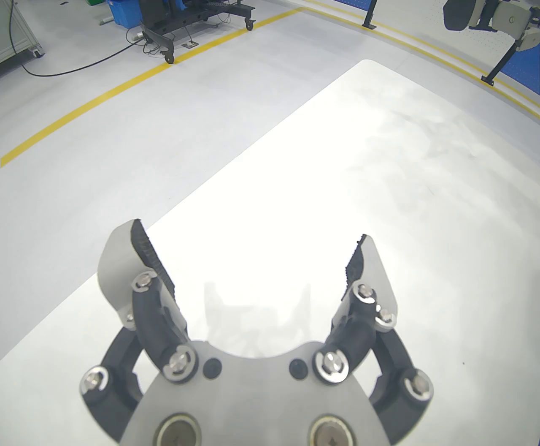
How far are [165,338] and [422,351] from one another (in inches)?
12.31

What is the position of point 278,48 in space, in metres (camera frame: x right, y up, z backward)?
(0.187, 1.641, -1.792)

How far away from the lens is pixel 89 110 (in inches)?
51.04

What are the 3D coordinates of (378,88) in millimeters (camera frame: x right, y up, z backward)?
(294, 336, -472)

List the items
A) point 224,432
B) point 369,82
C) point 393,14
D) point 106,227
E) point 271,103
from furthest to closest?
point 393,14 → point 271,103 → point 106,227 → point 369,82 → point 224,432

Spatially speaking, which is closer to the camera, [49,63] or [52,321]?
[52,321]

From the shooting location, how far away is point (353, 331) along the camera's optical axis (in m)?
0.07

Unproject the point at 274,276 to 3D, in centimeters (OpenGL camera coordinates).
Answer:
(2.1, -6.4, -25.9)

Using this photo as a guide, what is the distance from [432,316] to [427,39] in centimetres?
307.1

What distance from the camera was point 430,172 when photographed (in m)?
0.37

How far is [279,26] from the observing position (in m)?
2.02

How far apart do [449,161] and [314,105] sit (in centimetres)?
29.8

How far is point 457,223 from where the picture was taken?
32.4 cm

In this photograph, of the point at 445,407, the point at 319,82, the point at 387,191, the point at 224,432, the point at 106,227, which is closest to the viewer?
the point at 224,432

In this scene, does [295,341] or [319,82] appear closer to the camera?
[295,341]

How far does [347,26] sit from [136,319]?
3.29 metres

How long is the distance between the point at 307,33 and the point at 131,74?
5.847ft

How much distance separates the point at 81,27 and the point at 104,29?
1.199 feet

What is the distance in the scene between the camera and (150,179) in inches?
41.96

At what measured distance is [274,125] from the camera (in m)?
1.32

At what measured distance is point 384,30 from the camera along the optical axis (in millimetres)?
2079

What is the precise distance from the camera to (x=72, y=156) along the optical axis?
1.11 metres

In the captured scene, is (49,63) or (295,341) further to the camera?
(49,63)
